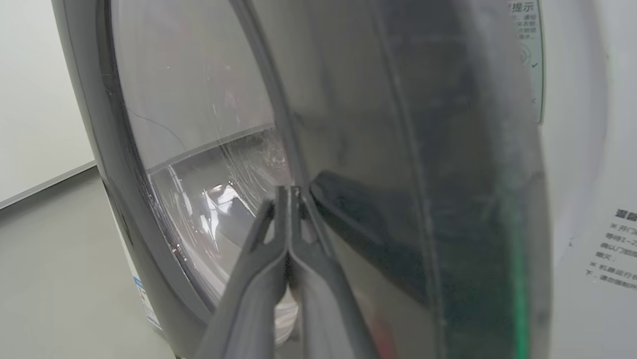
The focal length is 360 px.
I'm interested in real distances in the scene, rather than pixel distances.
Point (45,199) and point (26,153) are 15 cm apart.
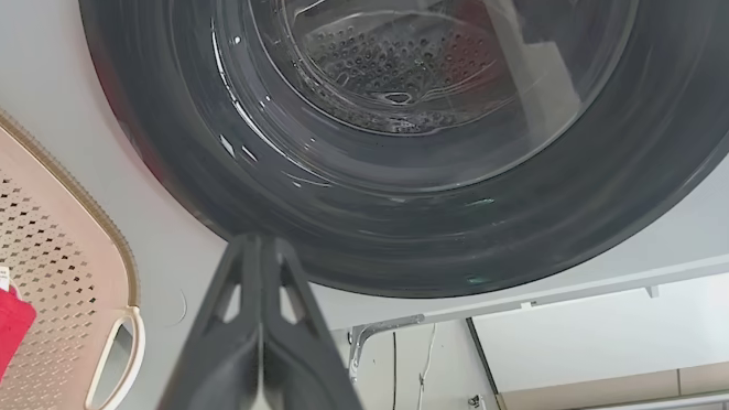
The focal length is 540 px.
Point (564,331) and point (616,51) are 339 cm apart.
